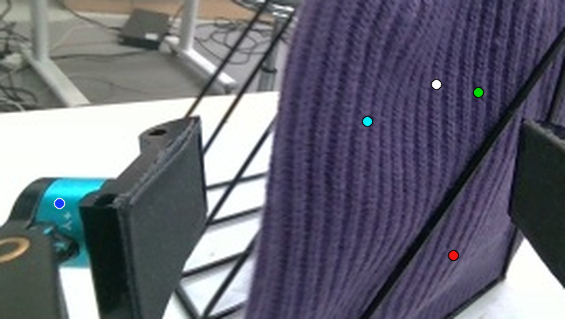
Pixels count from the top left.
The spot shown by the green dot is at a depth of 15.6 cm.
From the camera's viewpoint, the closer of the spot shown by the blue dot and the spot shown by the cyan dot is the spot shown by the blue dot.
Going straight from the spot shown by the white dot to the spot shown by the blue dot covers 11.7 cm.
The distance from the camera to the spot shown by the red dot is 19.1 cm.
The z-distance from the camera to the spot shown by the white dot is 14.8 cm.
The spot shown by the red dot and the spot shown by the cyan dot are 9.0 cm apart.
